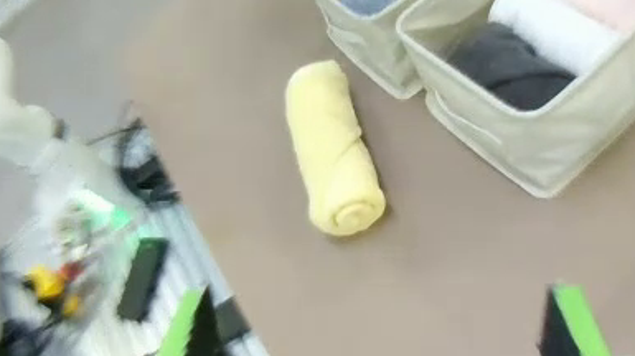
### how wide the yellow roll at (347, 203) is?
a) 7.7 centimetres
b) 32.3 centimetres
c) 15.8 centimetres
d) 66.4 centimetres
a

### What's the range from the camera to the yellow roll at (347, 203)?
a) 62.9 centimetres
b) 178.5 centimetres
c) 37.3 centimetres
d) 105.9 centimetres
a

